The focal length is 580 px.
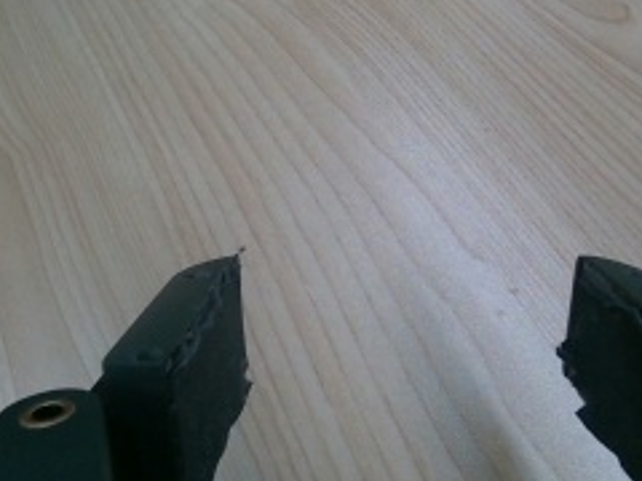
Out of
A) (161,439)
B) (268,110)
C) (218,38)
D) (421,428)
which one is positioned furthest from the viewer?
(218,38)

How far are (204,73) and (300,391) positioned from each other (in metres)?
0.126

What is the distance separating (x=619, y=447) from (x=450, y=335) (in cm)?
7.8

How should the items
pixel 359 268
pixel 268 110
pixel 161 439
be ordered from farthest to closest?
pixel 268 110
pixel 359 268
pixel 161 439

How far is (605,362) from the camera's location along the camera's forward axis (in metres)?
0.083

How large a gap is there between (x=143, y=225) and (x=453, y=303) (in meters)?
0.103

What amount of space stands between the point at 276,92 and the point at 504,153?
0.271ft

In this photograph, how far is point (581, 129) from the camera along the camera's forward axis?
0.180 meters

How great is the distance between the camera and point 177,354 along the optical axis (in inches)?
2.83

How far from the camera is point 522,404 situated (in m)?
0.146

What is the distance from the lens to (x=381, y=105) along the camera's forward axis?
199mm

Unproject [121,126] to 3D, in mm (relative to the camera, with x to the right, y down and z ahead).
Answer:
(-71, -41, 216)

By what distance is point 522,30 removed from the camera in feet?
0.664

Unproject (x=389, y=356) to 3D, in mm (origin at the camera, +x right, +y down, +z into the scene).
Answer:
(19, 32, 159)

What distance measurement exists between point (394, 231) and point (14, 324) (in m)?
0.123

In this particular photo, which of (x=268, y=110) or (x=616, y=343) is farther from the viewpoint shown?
(x=268, y=110)

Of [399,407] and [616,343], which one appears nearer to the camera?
[616,343]

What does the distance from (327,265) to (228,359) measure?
8.8cm

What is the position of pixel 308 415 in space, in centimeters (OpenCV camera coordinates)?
(-0.3, 4.8, 15.6)

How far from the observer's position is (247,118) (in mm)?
207

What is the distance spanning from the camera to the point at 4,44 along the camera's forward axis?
0.820 ft

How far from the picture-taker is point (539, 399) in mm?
146

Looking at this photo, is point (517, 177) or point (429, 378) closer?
point (429, 378)
